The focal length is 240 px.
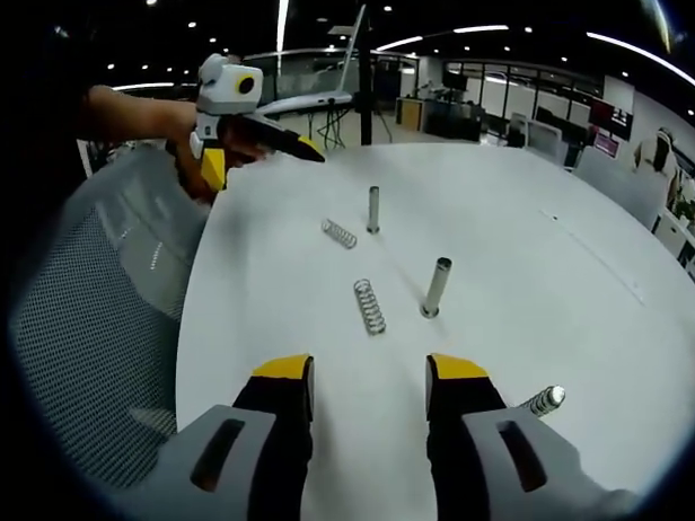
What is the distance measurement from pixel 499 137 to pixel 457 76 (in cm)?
160.5

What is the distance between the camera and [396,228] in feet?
0.99

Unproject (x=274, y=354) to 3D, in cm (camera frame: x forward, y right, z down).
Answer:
(17.1, -5.8, 7.4)

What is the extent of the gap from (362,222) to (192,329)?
241 mm

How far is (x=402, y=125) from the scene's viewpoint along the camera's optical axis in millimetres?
4587

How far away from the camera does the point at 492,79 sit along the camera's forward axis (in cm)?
359.0

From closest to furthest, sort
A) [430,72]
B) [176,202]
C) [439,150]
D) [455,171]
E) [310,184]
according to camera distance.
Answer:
[176,202], [310,184], [455,171], [439,150], [430,72]

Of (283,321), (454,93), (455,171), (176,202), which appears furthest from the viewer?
(454,93)

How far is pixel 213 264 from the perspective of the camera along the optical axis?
0.26m

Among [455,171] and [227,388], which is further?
[455,171]

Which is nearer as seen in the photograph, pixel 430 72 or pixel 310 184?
pixel 310 184

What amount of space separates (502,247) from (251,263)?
311 mm

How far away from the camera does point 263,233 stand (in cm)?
30.2

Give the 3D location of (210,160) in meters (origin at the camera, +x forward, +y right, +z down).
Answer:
(0.177, -0.125, -0.088)

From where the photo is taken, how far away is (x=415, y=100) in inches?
159.00

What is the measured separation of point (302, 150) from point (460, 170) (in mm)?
393

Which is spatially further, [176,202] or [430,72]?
[430,72]

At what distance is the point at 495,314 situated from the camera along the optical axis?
0.19 m

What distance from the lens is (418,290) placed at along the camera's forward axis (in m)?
0.22

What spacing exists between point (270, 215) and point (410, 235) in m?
0.20

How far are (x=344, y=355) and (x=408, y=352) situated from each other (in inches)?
1.93

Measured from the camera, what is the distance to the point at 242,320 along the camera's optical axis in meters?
0.20

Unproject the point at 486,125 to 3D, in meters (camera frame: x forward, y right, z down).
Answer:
(4.135, 3.143, -3.080)
